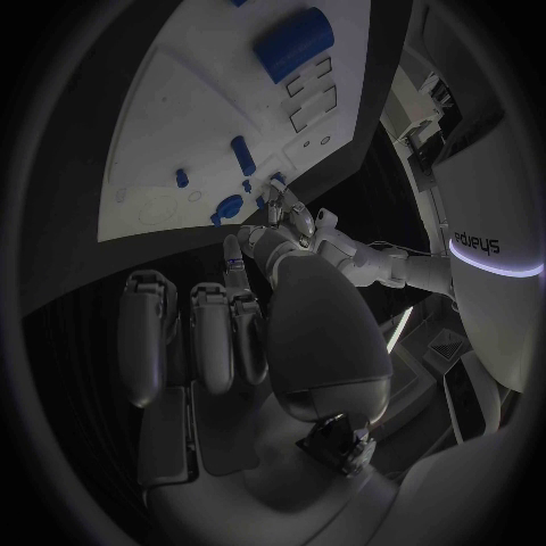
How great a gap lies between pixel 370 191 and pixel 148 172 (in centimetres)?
227.1

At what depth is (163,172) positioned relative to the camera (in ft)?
0.417

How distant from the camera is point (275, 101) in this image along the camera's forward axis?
0.467 feet

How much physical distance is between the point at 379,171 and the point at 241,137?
221.5 cm

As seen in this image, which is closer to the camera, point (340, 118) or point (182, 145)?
point (182, 145)

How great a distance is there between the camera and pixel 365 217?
1.662 metres

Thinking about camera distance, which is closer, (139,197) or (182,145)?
(182,145)

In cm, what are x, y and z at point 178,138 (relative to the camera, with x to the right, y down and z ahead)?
(-8.4, -9.9, 10.6)

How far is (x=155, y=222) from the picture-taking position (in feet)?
0.674

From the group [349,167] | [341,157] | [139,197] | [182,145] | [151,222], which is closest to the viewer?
[182,145]

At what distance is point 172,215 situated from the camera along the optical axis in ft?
0.735

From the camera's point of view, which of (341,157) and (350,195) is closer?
(341,157)

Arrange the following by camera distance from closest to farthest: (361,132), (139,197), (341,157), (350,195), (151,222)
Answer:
(139,197), (151,222), (361,132), (341,157), (350,195)

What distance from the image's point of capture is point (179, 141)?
0.110 metres

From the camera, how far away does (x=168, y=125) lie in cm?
9.0

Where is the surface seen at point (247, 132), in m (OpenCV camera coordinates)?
(-0.025, -0.133, 0.153)

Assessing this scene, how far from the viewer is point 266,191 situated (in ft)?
1.245

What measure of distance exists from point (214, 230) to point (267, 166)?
217 millimetres

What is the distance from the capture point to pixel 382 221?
1.538 m

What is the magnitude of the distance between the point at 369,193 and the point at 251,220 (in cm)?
193.8

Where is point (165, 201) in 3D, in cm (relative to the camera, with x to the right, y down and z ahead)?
(-15.1, -8.2, 18.5)

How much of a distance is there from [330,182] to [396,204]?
1614 mm
